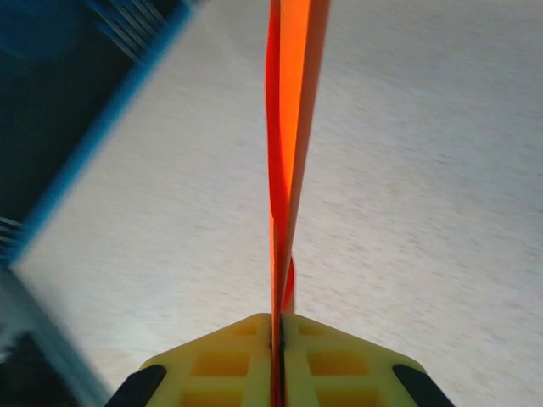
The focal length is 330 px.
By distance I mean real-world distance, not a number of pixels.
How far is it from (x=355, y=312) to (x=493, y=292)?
12.8 cm

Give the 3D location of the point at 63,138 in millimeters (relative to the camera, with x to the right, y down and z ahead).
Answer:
(-438, -143, 688)

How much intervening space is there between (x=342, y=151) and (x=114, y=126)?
1.579 feet

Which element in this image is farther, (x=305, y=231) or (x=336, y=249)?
(x=305, y=231)

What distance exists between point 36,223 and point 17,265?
0.09m

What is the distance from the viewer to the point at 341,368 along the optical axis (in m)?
0.07

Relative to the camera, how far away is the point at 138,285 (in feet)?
1.56

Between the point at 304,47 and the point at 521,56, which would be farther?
the point at 521,56

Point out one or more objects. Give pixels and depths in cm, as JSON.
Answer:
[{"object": "plane", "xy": [288, 127], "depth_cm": 6.9}]

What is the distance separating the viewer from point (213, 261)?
441 millimetres

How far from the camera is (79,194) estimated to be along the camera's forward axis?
2.048 ft

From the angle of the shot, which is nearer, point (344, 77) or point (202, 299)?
point (202, 299)

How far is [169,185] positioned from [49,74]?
1.174ft

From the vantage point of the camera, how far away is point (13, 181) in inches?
25.36

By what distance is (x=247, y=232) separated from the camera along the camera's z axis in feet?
1.43

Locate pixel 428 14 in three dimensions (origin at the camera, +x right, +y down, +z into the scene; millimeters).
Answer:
(216, -267, 456)

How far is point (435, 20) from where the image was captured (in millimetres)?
447

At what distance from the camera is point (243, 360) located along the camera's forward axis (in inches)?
2.79
